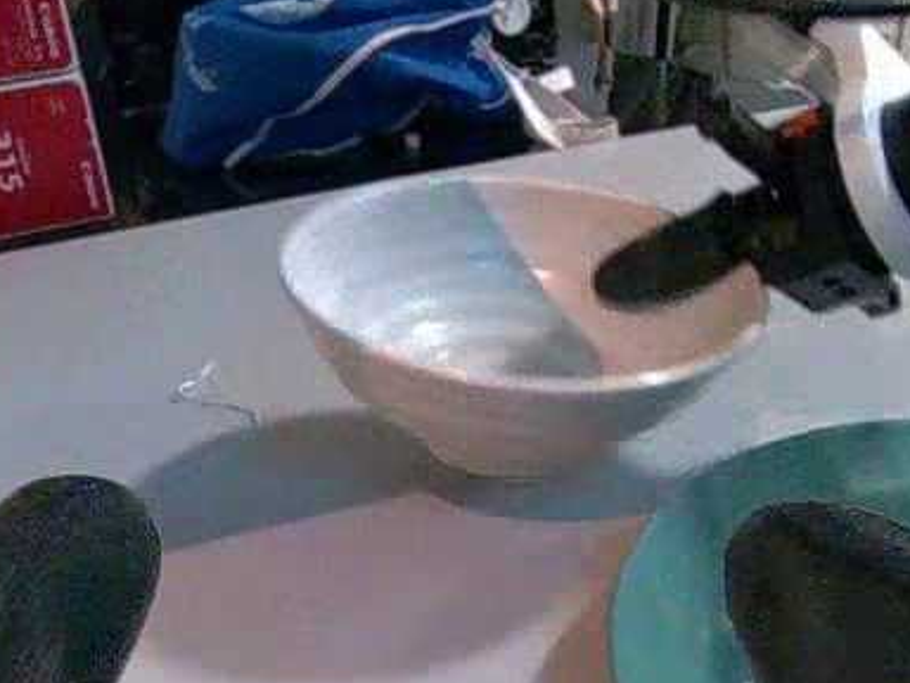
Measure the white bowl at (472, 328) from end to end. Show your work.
Real size: about 14.5 cm
Opposite edges: (309, 328), (759, 328)
Apparent size = 759 - 309 = 450 px
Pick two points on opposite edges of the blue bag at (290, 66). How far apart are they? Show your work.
Real size: about 25.9 cm
Opposite edges: (175, 83), (489, 38)
Apparent size = sqrt((489 - 175)^2 + (83 - 38)^2) = 317 px
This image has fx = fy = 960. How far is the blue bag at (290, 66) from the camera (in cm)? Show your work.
Depth = focal length * real size / apparent size = 960 * 25.9 / 317 = 78.4 cm
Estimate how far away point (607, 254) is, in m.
0.36
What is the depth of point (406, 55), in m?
0.74
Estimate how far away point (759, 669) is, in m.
0.10
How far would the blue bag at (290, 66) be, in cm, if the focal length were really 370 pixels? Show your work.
Depth = focal length * real size / apparent size = 370 * 25.9 / 317 = 30.2 cm
